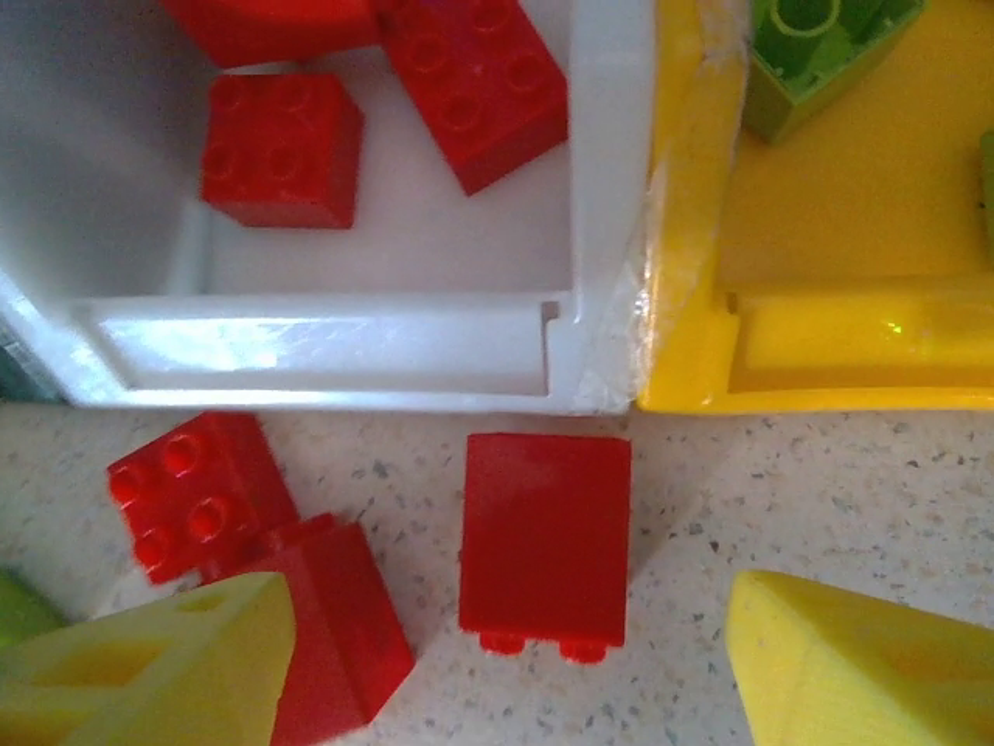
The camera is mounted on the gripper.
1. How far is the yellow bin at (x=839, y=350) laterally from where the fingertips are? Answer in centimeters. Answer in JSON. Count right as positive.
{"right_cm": 5.5}
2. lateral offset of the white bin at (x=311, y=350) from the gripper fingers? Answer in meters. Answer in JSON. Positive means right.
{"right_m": -0.038}
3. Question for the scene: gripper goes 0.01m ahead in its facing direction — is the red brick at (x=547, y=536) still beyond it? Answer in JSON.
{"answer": true}
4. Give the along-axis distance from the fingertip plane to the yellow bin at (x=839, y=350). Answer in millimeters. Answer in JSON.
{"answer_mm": 24}
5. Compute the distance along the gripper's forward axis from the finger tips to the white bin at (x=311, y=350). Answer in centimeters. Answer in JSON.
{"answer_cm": 3.9}
